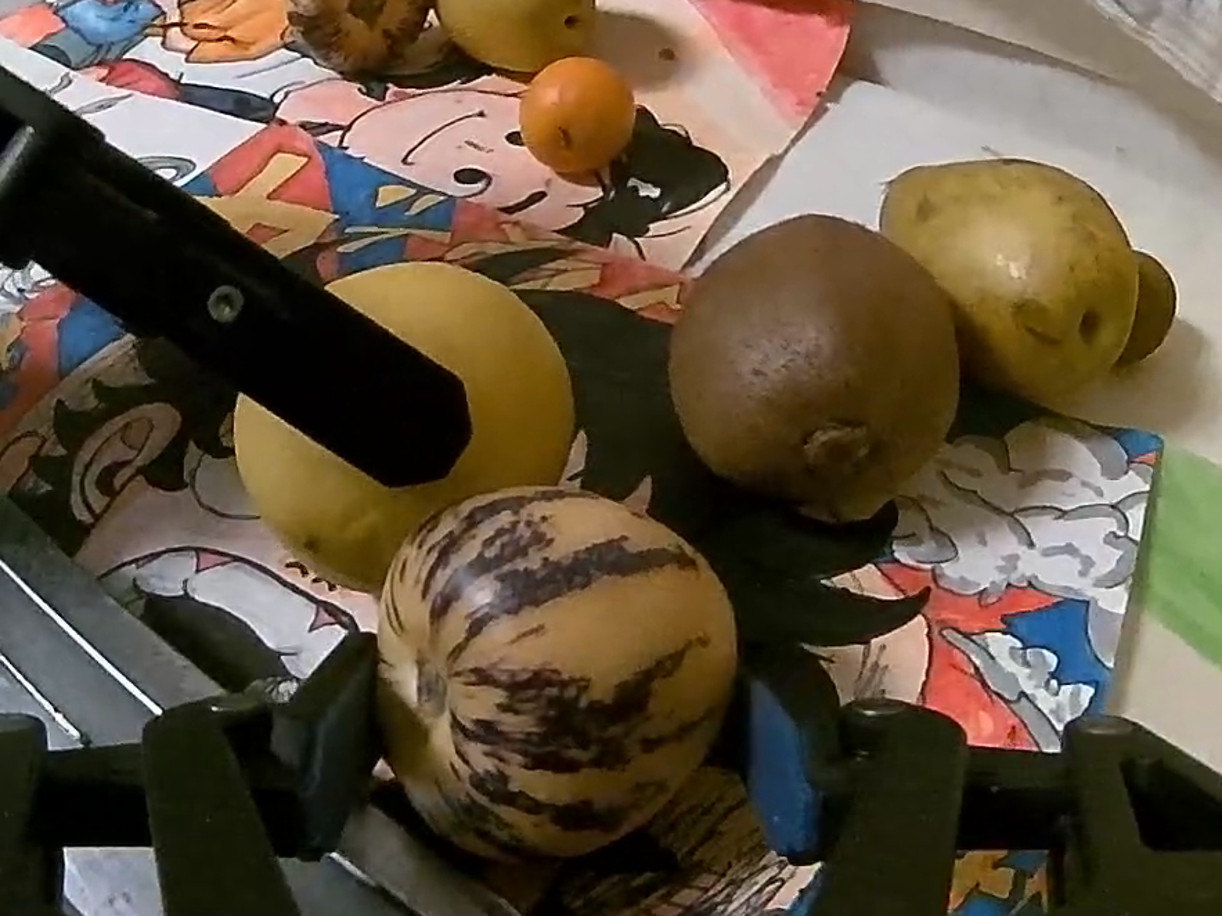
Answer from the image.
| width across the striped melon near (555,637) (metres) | 0.042 |
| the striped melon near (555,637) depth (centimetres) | 11.1 |
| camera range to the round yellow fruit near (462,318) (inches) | 6.6 |
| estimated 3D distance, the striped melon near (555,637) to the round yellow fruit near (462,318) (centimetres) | 7.2 |
